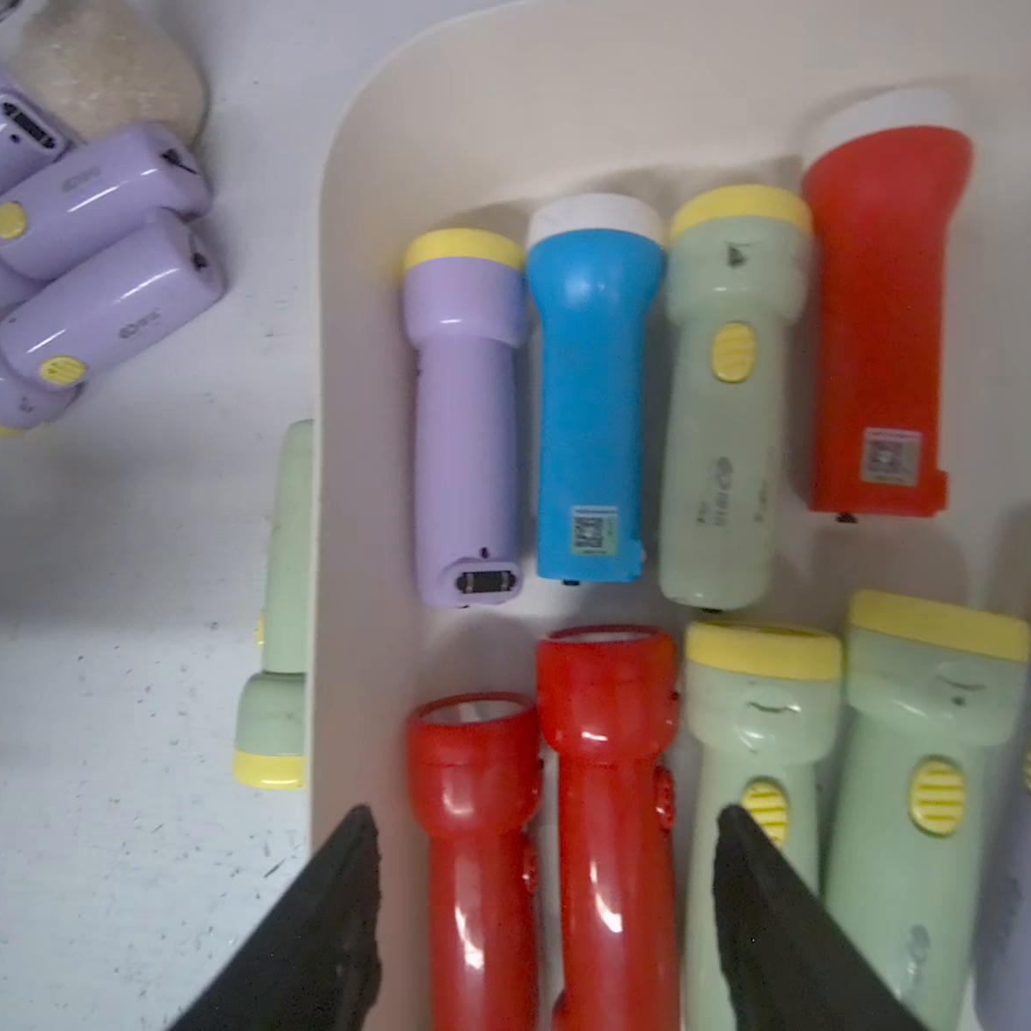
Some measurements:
| breadth of the lilac flashlight @ (461,293) (centimetres) | 3.5 |
